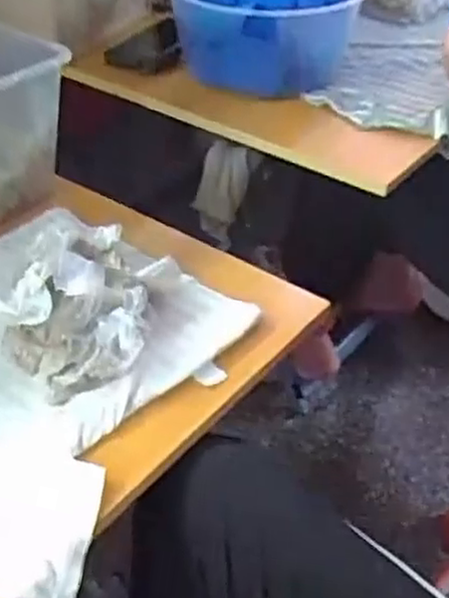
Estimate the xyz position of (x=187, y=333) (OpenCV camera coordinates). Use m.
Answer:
(-0.030, 0.029, 0.590)

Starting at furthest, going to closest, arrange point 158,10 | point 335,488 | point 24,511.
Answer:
point 335,488 → point 158,10 → point 24,511

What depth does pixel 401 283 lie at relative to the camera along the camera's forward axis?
4.022 ft

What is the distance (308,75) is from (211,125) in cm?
17.0

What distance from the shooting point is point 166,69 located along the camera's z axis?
907 mm

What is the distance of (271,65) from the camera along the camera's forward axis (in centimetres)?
88.0

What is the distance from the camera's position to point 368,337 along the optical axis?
49.04 inches

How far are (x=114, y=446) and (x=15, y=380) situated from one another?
107mm

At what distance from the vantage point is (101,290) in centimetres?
55.3

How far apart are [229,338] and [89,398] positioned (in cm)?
13.0

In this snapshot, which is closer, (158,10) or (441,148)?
(441,148)

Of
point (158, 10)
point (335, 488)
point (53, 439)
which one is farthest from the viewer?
point (335, 488)

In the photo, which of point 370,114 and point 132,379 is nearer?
point 132,379

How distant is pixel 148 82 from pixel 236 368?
0.437 meters

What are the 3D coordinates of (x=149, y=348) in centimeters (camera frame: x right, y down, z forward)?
(-5.9, 4.0, 56.5)

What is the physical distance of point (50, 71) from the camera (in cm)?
66.5

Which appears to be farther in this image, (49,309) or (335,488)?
(335,488)

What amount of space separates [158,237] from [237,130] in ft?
0.473

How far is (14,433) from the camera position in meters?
0.500

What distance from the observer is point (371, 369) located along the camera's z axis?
1218 millimetres

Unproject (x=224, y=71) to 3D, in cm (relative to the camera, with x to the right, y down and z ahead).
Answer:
(-0.1, -26.8, 89.0)

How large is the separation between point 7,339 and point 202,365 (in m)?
0.157

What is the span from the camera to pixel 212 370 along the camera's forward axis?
0.555 meters
